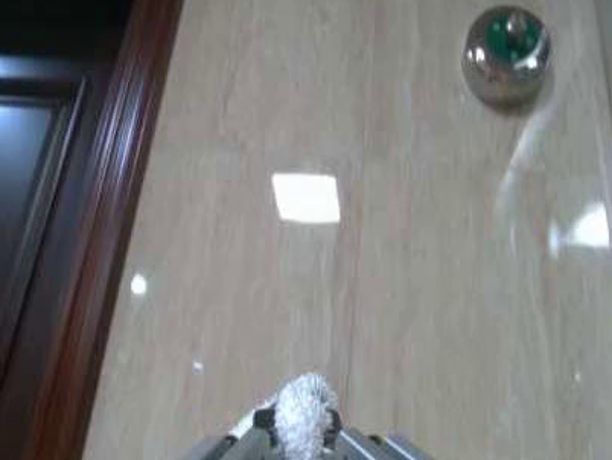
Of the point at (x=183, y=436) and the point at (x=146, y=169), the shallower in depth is the point at (x=183, y=436).
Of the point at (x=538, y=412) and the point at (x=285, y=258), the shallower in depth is the point at (x=538, y=412).
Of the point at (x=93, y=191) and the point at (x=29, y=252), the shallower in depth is the point at (x=93, y=191).
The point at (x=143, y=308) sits 15.9 inches from the camera.
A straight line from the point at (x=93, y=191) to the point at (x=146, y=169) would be 2.0 inches long.
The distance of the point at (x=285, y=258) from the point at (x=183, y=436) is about 5.3 inches.
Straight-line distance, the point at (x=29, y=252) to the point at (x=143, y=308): 8.5 inches.
